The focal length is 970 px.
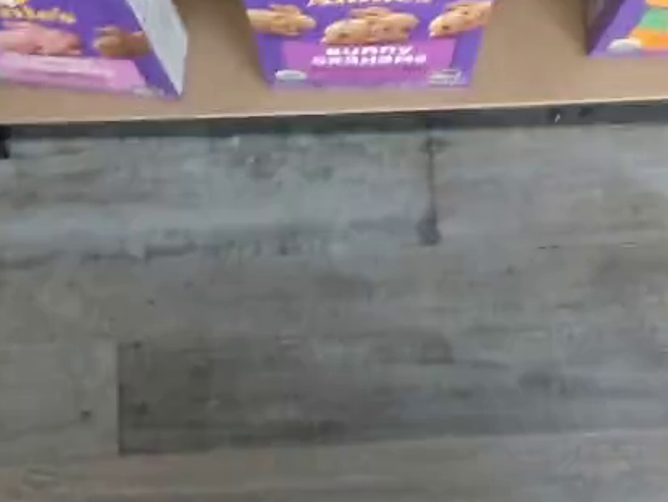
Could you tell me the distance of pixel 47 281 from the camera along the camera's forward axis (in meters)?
0.727

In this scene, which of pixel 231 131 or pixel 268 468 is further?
pixel 231 131

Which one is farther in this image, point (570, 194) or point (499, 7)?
point (570, 194)

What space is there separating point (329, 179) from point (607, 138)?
21.0cm

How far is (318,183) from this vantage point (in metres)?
0.735

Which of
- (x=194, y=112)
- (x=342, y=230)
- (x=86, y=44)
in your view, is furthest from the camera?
(x=342, y=230)

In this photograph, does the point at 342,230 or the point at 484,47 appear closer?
the point at 484,47

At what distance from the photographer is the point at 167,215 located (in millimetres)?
734

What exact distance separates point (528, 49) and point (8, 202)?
1.302 feet

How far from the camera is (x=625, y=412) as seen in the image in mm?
693

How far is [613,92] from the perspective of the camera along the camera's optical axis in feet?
2.197

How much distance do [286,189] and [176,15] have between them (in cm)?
15.6

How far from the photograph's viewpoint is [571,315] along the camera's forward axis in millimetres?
708

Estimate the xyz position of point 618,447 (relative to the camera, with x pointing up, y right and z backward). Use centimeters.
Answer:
(-14.0, 20.3, -68.8)

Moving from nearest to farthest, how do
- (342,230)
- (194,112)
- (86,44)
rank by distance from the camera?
(86,44) < (194,112) < (342,230)

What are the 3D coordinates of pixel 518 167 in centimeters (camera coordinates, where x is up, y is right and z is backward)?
(6.3, 13.9, -73.3)

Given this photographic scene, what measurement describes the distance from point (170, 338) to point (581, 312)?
303 mm

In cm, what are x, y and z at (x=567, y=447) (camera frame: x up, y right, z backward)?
(-14.1, 16.7, -68.9)

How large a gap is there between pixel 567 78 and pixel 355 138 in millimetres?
162

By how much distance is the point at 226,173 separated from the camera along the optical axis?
0.739m

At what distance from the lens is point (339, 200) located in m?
0.732

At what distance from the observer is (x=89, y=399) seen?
708 mm

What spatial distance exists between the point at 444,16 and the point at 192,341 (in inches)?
11.86
